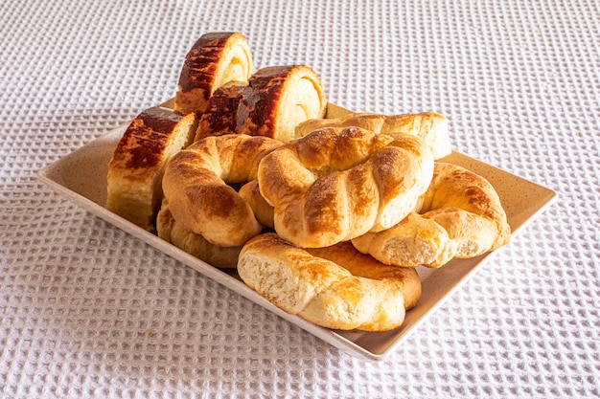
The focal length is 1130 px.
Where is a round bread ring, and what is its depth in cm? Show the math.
Position in the image: (324, 286)
Endpoints: (240, 259), (404, 311)
Apparent size = √((404 − 240)² + (311 − 259)²) = 172 px
True size ≈ 9.6 cm
Distance = focal length × true size / apparent size = 1130 × 9.6 / 172 = 63.1 cm
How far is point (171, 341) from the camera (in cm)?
66.8
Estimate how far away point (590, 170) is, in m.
0.85
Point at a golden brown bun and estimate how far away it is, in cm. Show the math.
Position in the image: (342, 183)
Endpoints: (265, 198), (432, 166)
Apparent size = √((432 − 265)² + (198 − 166)²) = 170 px
True size ≈ 9.7 cm
Distance = focal length × true size / apparent size = 1130 × 9.7 / 170 = 64.5 cm
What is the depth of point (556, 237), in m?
0.77
